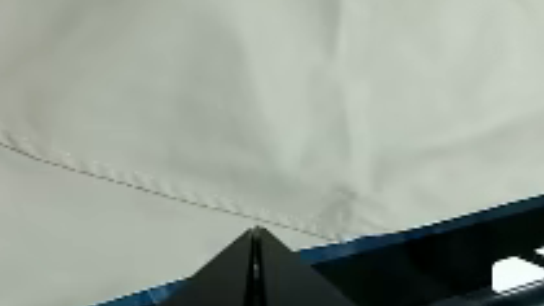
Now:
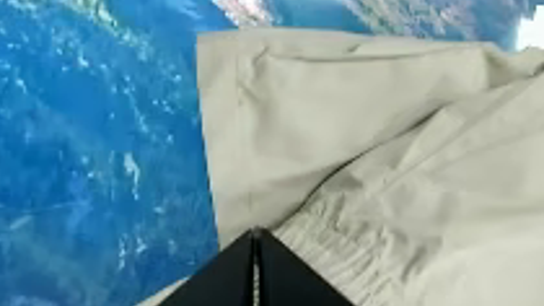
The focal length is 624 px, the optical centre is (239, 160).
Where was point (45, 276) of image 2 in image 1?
out of view
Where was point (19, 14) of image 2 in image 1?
out of view
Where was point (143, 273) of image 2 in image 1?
out of view
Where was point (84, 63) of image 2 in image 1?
out of view
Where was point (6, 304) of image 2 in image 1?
out of view
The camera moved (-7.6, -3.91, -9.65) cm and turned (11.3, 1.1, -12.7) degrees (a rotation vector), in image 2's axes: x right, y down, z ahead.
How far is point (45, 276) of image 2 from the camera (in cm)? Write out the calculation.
Match in image 1: out of view, so can't triangulate
Depth by eye ≈ 29.5 cm
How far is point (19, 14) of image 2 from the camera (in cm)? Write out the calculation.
Match in image 1: out of view, so can't triangulate
Depth by eye ≈ 28.2 cm
